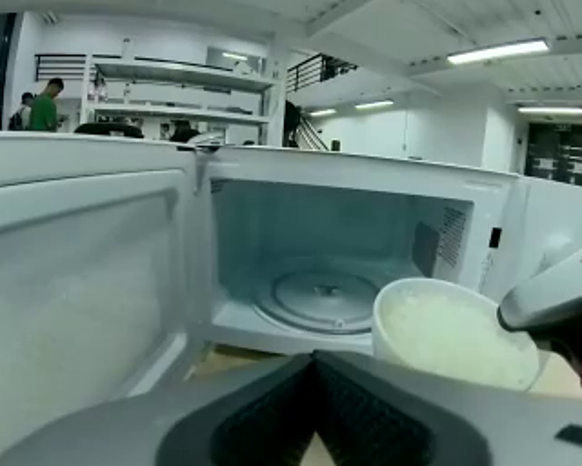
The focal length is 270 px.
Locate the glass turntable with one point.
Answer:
(322,290)

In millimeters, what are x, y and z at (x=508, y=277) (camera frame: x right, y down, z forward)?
(224, 50, 236)

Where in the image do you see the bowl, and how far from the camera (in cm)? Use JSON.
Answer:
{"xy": [450, 335], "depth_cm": 15.5}

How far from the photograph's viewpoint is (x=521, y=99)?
12.947 ft

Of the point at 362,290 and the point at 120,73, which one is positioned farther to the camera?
the point at 120,73

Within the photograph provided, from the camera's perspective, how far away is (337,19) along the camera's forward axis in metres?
2.68

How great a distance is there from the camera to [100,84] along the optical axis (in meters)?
2.17

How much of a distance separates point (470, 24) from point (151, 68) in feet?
11.99

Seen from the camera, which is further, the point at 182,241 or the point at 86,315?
the point at 182,241

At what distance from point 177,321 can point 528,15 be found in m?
3.94

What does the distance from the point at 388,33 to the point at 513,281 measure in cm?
417.0

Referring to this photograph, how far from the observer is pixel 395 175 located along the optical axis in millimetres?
253

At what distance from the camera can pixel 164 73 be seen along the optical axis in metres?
2.40

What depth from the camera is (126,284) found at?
19.6cm

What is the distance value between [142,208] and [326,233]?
38.9 centimetres

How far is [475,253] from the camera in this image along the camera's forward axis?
0.26 metres

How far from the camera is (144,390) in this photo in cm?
20.9

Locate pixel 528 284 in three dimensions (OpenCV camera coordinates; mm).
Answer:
(147, 35, 136)

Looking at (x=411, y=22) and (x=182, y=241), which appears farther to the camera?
(x=411, y=22)
